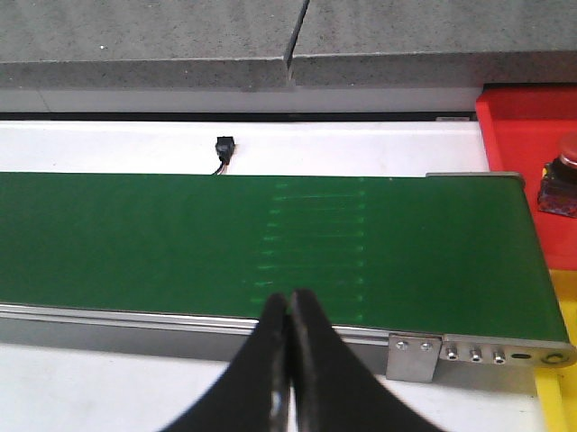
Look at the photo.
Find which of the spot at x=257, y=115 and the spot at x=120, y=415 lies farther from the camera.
spot at x=257, y=115
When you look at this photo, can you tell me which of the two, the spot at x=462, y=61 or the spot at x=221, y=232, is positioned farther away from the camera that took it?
spot at x=462, y=61
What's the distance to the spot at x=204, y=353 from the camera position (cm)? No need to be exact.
36
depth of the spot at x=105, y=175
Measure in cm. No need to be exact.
44
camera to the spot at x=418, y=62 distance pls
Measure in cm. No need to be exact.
49
